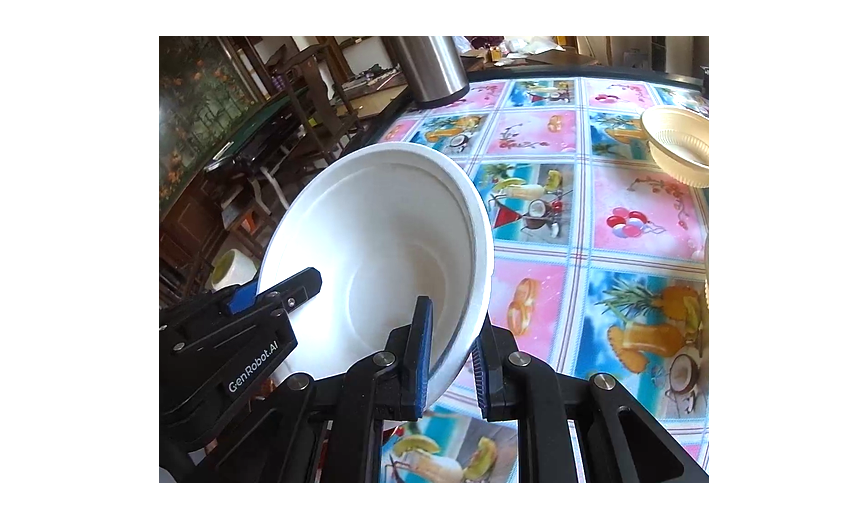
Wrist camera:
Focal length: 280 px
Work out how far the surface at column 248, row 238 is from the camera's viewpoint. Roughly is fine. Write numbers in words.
one hundred fifty-three centimetres

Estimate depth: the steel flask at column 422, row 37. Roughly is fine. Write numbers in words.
forty centimetres

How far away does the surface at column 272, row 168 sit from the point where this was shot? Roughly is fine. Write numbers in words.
one hundred sixty-five centimetres

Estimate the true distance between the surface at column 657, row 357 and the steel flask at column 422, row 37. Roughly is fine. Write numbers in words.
fifty-eight centimetres

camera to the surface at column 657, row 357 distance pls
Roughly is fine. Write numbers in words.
sixteen centimetres

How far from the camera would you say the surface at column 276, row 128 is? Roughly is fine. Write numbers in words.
one hundred thirty-six centimetres

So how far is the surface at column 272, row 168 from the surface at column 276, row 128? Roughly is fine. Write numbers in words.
thirty-six centimetres

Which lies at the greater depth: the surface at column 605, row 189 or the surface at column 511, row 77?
the surface at column 511, row 77

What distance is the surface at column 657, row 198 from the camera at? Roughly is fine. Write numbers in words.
twenty-three centimetres

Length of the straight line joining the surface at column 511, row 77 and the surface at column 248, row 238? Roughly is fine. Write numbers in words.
one hundred seventy-four centimetres

